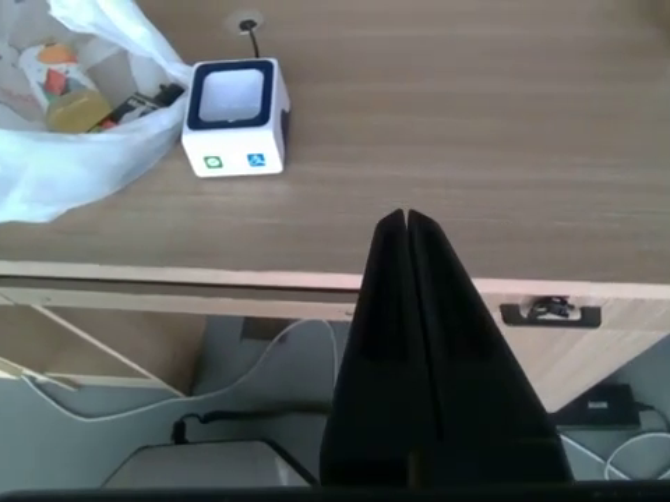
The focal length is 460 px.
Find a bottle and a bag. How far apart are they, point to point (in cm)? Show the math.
Bottle: pixel (77, 106), depth ≈ 49.0 cm
Bag: pixel (21, 173), depth ≈ 39.1 cm
Offset in the image plane ≈ 9.0 cm
Depth offset = 49.0 - 39.1 = 9.9 cm
Straight-line distance = √(offset in the image plane² + depth offset²) = √(9.0² + 9.9²) = 13.4 cm
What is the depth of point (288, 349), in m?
1.128
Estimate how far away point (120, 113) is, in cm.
49.9
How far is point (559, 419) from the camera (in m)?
1.006
